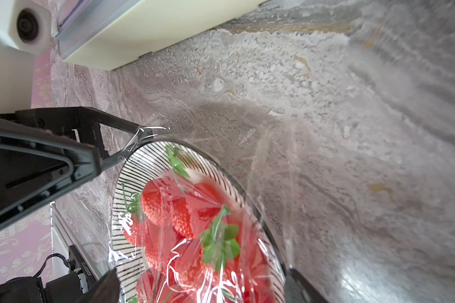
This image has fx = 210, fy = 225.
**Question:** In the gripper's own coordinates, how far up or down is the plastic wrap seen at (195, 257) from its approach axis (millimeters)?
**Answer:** 23 millimetres down

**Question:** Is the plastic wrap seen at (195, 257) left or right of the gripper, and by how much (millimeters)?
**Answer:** 3 millimetres left

